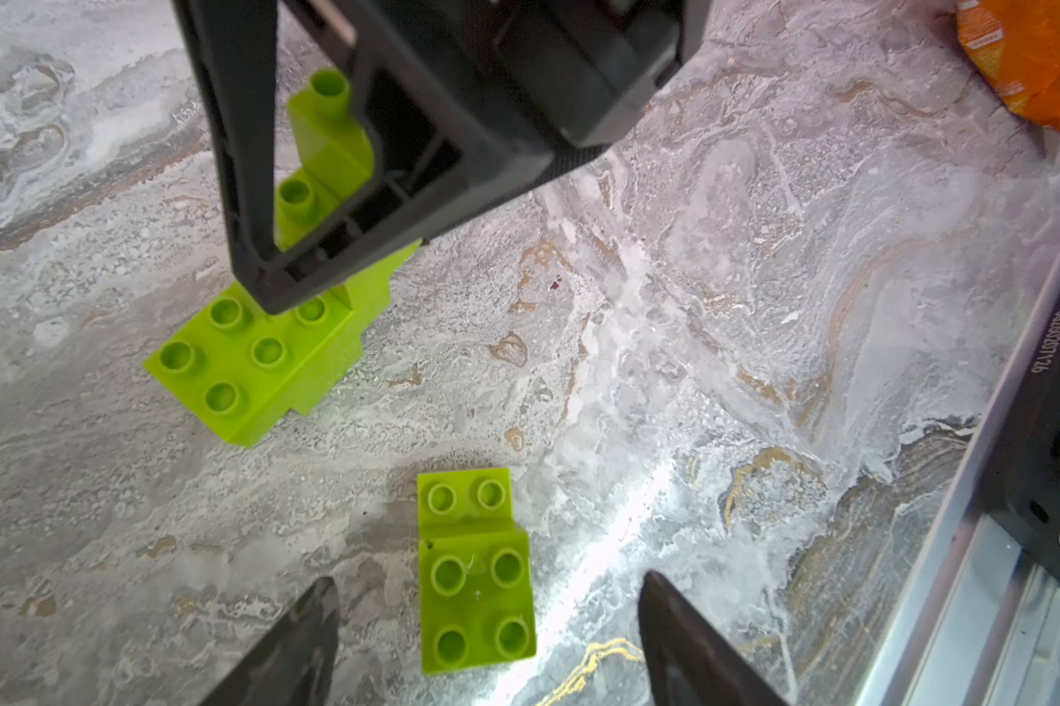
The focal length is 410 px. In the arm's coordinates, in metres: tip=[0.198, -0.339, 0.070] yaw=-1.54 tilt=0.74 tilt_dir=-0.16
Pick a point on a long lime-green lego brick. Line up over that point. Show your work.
Long lime-green lego brick: pixel (473, 546)
Where the gripper would land: (478, 573)
Gap right in the image ≈ -0.002 m
Gap up in the image ≈ 0.007 m
Image right, in the arm's axes = (cos(yaw), sin(yaw)) = (cos(-1.54), sin(-1.54)) = (0.031, -1.000)
Image up, in the arm's axes = (-sin(yaw), cos(yaw)) = (1.000, 0.031)
Move = gap right × image right + gap up × image up = -0.002 × (0.031, -1.000) + 0.007 × (1.000, 0.031) = (0.007, 0.002) m
Target = tip + move = (0.198, -0.339) + (0.007, 0.002) = (0.205, -0.337) m
Distance to move = √(0.007² + 0.002²) = 0.007 m
Already lined up (within 0.02 m)? 0.007 < 0.02, so yes
